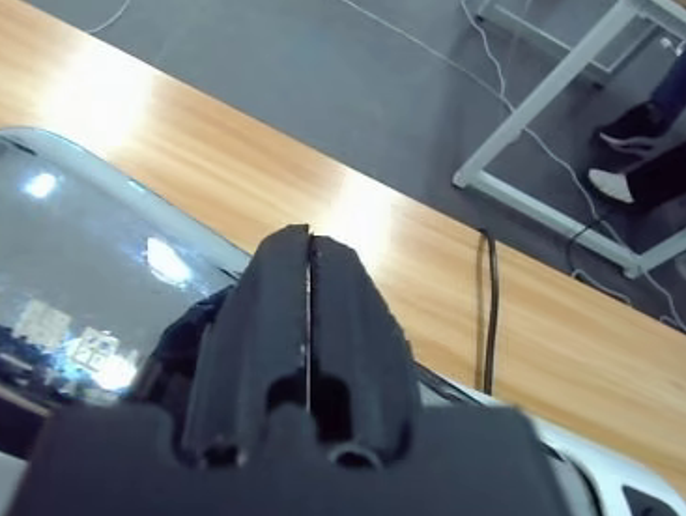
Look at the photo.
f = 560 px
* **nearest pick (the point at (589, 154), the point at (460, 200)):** the point at (460, 200)
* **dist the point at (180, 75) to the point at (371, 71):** 0.74 m
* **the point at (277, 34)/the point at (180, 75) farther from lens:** the point at (277, 34)
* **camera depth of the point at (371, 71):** 2.05 m
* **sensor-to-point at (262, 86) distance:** 1.74 m
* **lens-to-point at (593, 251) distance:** 2.04 m
